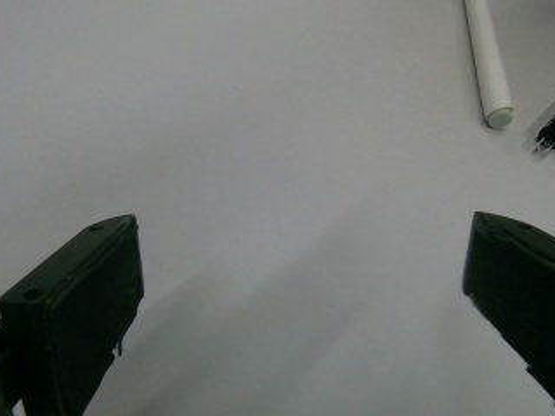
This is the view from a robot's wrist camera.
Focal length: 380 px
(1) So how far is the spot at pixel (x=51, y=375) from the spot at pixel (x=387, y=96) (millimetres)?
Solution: 185 millimetres
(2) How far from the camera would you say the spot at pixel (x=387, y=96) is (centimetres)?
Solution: 19.5 centimetres
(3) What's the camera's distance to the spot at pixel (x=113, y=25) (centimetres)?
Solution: 19.5 centimetres
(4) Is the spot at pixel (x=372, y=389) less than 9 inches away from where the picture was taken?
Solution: yep
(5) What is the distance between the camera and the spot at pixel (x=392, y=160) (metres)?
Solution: 0.171 metres
